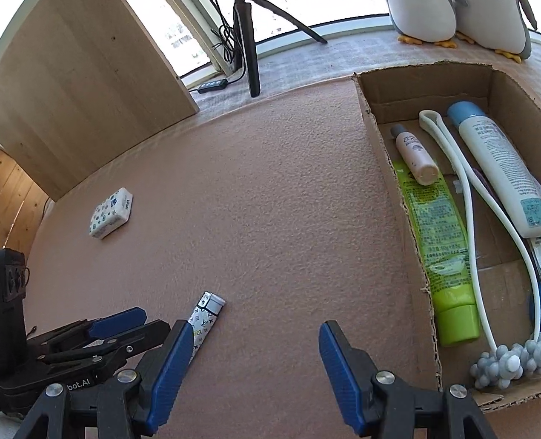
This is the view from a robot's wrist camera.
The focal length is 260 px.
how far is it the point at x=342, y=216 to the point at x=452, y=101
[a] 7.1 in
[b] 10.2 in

[a]

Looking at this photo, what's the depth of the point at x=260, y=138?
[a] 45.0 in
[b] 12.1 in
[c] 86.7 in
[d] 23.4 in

[b]

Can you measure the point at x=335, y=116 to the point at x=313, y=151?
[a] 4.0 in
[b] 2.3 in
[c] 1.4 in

[b]

